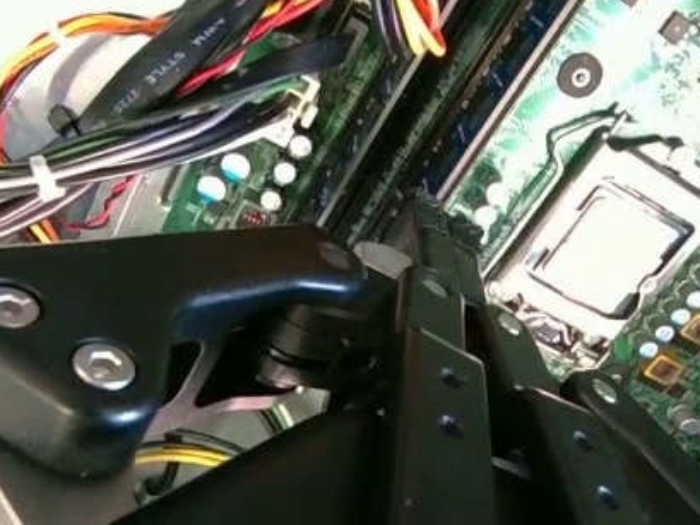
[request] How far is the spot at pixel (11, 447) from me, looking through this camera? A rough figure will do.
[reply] The spot at pixel (11, 447) is at a depth of 70 mm.
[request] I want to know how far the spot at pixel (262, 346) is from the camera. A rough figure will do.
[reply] From the lens, the spot at pixel (262, 346) is about 110 mm away.
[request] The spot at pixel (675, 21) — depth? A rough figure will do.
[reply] The spot at pixel (675, 21) lies at roughly 170 mm from the camera.
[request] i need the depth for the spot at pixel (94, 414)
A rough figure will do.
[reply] The spot at pixel (94, 414) is at a depth of 68 mm.
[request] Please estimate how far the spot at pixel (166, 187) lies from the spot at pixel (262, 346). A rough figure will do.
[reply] A string stretched from the spot at pixel (166, 187) to the spot at pixel (262, 346) would measure 107 mm.
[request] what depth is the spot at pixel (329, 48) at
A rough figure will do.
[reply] From the viewpoint of this photo, the spot at pixel (329, 48) is 140 mm away.
